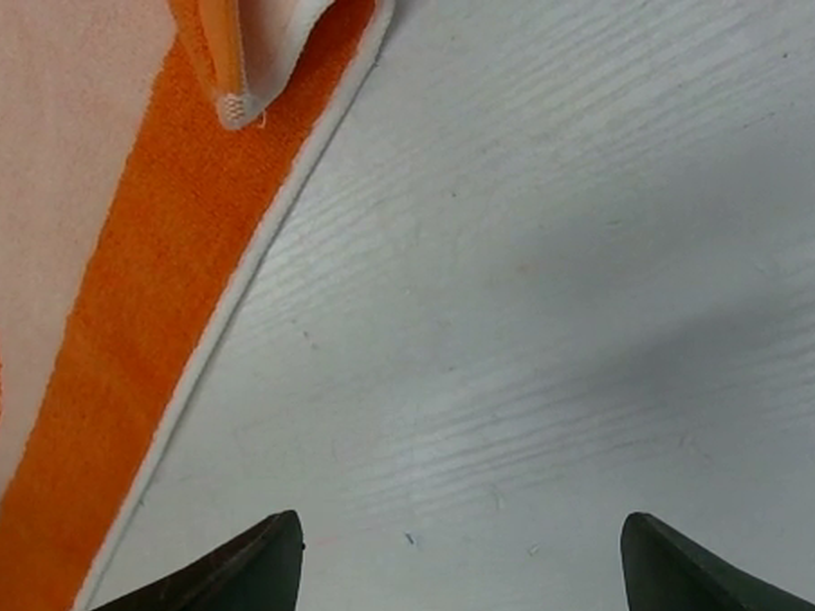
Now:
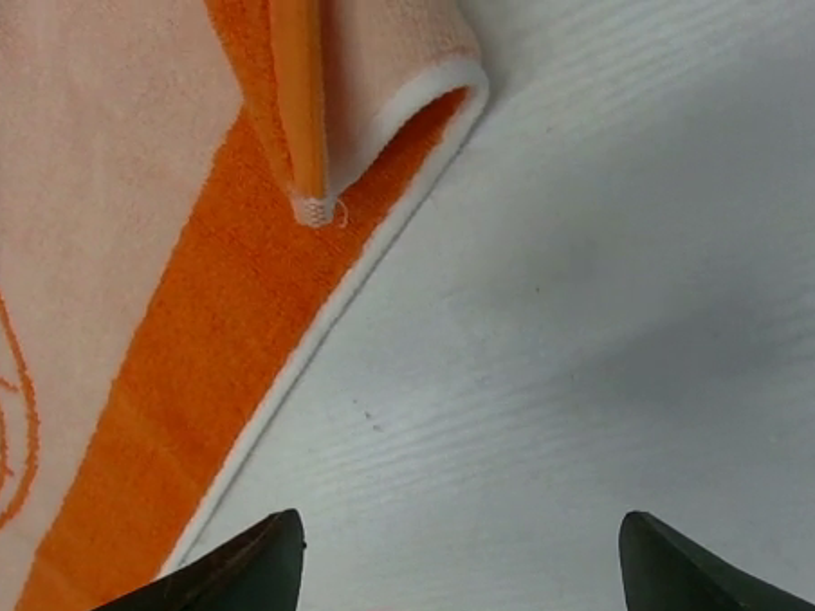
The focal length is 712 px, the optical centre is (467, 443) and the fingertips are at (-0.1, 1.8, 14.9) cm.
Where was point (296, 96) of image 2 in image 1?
[212, 0]
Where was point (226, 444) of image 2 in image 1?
[175, 372]
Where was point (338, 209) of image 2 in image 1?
[260, 116]
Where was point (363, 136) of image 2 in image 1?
[281, 44]
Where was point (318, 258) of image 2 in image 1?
[251, 176]
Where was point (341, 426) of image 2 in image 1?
[282, 346]
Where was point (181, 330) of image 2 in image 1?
[129, 259]
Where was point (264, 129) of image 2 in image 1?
[190, 40]
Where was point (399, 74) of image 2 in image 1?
out of view
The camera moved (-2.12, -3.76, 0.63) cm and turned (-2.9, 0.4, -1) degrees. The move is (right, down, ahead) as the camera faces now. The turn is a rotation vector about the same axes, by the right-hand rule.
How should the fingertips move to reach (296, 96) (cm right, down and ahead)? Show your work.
Match in image 1: (212, 0)
Lens distortion: small
Corrected for the turn = (212, 0) rotated by (2.9, -0.4, 1) degrees = (206, -58)
Shift in y = -58 - 96 = -154 px
Pixels from centre = -58 - 443 = -501 px
Depth = (focal length * move down - pixels from centre * move ahead) / shift = (712 * (-3.76) - (-501) * 0.63) / (-154) = (-2677.12 - (-315.63)) / (-154) = -2361.49 / (-154) = 15.3 cm
Right of the camera = (x - centre x) * depth / focal length = (296 - 467) * 15.3 / 712 = -3.7 cm
Down from the camera = (y - centre y) * depth / focal length = (96 - 443) * 15.3 / 712 = -7.5 cm
Offset = (right, down, depth) - fingertips = (-3.7, -7.5, 15.3) - (-0.1, 1.8, 14.9) = (-3.6, -9.3, 0.4) cm
Would closing now pinch that exact spot? no
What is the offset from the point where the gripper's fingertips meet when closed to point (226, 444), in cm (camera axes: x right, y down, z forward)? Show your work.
Match in image 1: (175, 372)
Lens distortion: small
Corrected for the turn = (175, 372) rotated by (2.9, -0.4, 1) degrees = (169, 330)
Shift in y = 330 - 444 = -114 px
Pixels from centre = 330 - 443 = -113 px
Depth = (focal length * move down - pixels from centre * move ahead) / shift = (712 * (-3.76) - (-113) * 0.63) / (-114) = (-2677.12 - (-71.19)) / (-114) = -2605.93 / (-114) = 22.9 cm
Right of the camera = (x - centre x) * depth / focal length = (226 - 467) * 22.9 / 712 = -7.8 cm
Down from the camera = (y - centre y) * depth / focal length = (444 - 443) * 22.9 / 712 = 0.0 cm
Offset = (right, down, depth) - fingertips = (-7.8, 0.0, 22.9) - (-0.1, 1.8, 14.9) = (-7.7, -1.8, 8.0) cm
Would closing now pinch that exact spot? no
